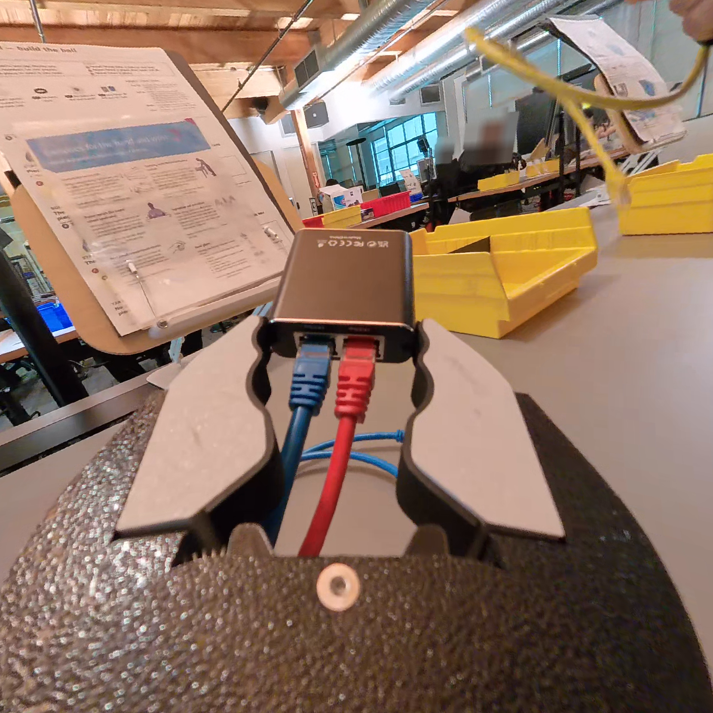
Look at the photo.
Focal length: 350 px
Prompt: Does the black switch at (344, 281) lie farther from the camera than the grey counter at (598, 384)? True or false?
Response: False

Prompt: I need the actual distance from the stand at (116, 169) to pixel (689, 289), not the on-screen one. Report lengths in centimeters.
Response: 70.5cm

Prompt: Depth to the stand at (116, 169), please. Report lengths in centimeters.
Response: 42.8cm

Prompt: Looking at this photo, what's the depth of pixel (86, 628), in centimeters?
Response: 4.7cm

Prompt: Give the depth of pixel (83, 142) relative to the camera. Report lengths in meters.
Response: 0.418m

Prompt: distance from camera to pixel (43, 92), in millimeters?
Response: 419mm

